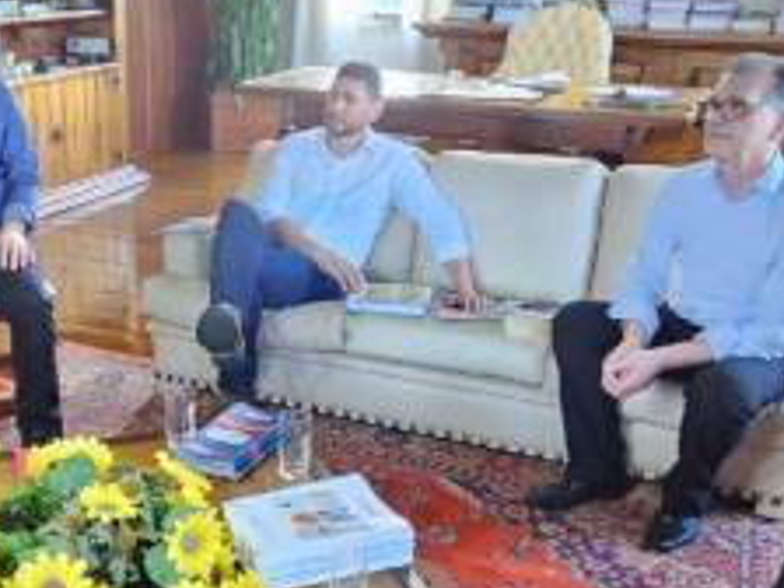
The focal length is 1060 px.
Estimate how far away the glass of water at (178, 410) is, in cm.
211.4
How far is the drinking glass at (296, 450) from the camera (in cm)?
201.8
